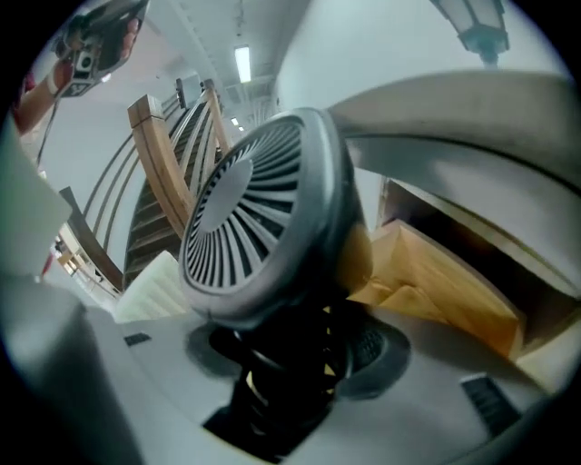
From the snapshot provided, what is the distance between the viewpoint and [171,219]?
706 mm

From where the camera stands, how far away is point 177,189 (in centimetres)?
66.1
